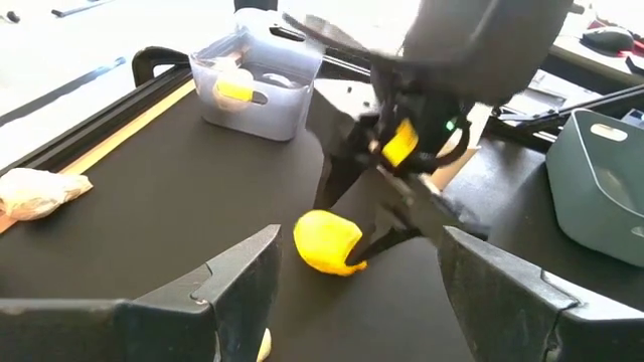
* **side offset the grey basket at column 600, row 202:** right by 278 millimeters
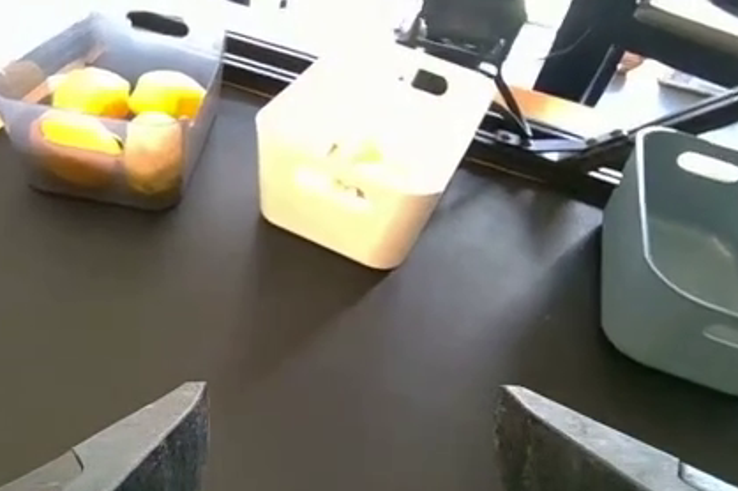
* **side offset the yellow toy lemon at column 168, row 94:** left by 109 millimeters
